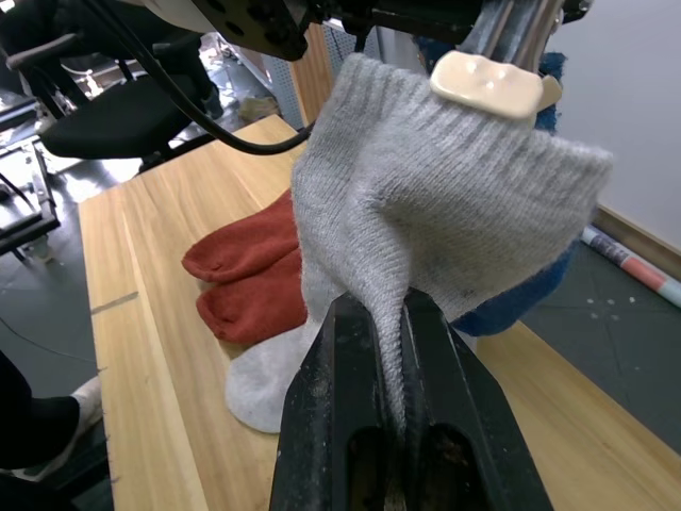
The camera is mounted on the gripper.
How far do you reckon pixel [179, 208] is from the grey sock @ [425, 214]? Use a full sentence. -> A straight line from pixel [179, 208] to the grey sock @ [425, 214] would be 443mm long.
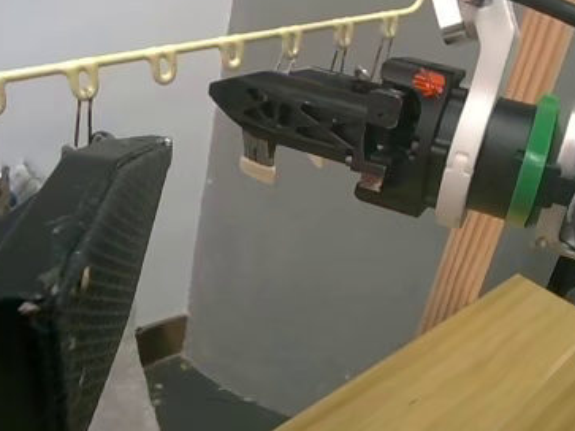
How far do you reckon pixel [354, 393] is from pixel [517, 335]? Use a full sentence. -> A straight line from pixel [354, 393] to pixel [517, 335] would be 176mm long.
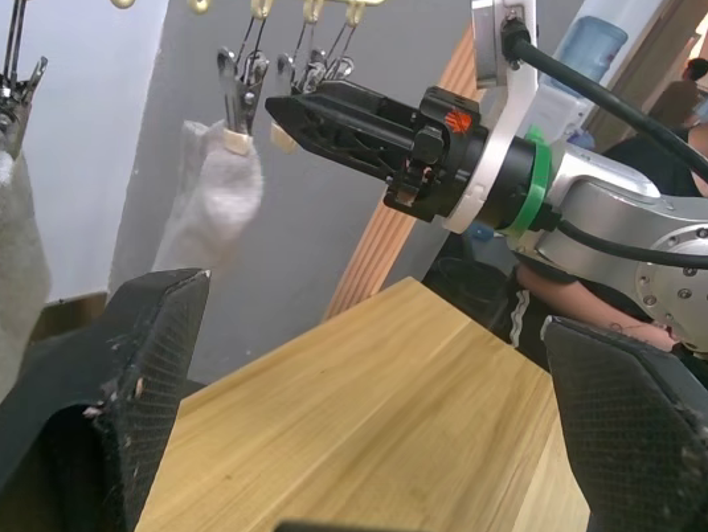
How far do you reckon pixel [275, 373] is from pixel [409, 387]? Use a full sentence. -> A straight line from pixel [275, 373] to pixel [409, 387] would be 128mm long.
